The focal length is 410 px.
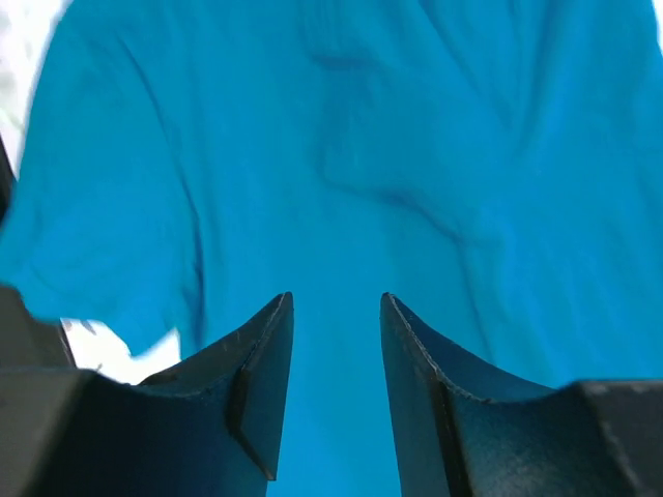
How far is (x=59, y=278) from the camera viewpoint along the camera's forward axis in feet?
0.94

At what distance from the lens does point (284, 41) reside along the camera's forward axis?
0.757 ft

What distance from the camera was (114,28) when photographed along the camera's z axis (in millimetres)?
250

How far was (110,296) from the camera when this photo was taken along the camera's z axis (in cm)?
28.5

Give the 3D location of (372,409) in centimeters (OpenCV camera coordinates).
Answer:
(2.1, 9.9, 26.1)

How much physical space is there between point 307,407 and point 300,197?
0.14m

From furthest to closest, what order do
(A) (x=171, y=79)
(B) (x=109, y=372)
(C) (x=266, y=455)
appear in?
(B) (x=109, y=372), (A) (x=171, y=79), (C) (x=266, y=455)

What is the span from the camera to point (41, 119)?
275 mm

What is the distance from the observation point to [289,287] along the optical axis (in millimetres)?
258

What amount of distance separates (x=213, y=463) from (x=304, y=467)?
0.25 meters

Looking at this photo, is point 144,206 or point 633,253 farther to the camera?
point 144,206

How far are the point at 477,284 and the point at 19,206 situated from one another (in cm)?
31.8

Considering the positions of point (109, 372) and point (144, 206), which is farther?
point (109, 372)

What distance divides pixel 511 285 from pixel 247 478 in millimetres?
188

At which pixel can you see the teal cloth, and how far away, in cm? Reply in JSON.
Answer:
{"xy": [394, 135], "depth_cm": 22.5}

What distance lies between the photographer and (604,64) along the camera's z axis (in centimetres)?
19.7

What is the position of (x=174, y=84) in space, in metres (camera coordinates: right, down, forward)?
(-0.102, -0.105, 0.250)

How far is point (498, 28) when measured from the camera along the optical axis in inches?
8.01
